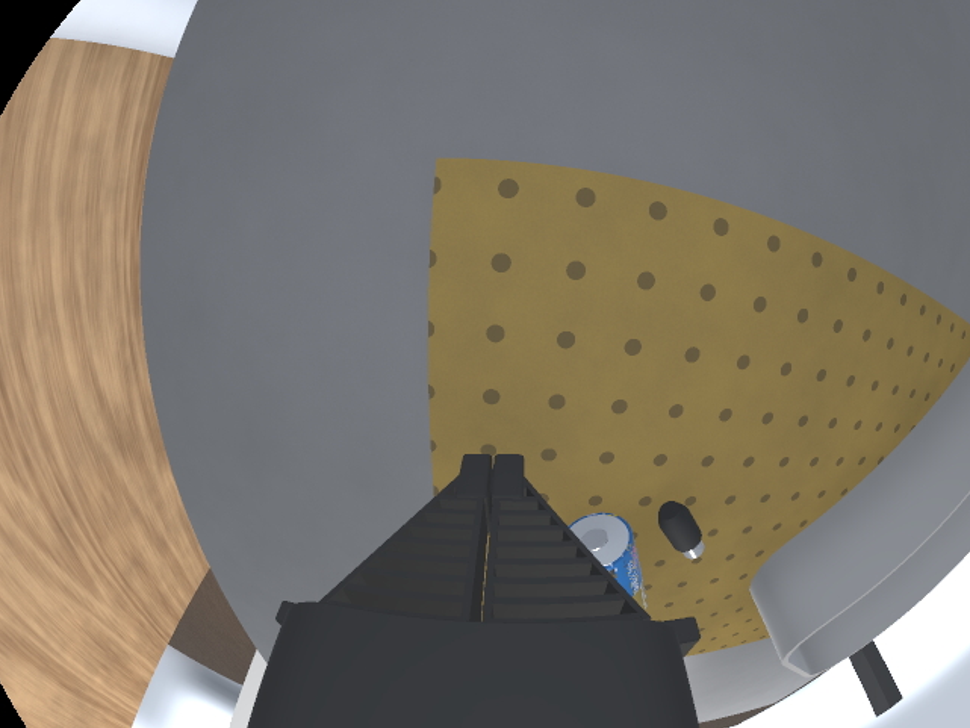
Would moving the gripper 0.055 metres in its pointing direction leave it still before the surface at (276, 504)? (Y/N)
N
How far ahead of the fingertips is the plug, measured along the gripper's pointing direction in metres?
0.013 metres
how far ahead of the gripper tips is the surface at (338, 220) along its axis
Answer in metres.
0.033 metres
